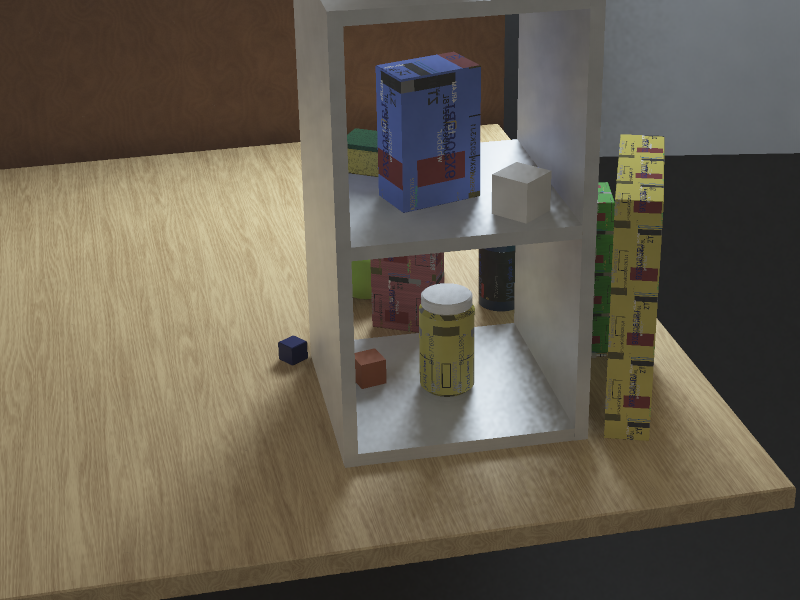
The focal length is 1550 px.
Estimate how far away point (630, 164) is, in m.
1.827
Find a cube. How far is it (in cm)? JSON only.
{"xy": [370, 368], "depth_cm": 194.7}
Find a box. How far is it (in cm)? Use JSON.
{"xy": [634, 286], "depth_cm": 177.5}
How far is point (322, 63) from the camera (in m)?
1.652
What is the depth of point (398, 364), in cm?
201.1
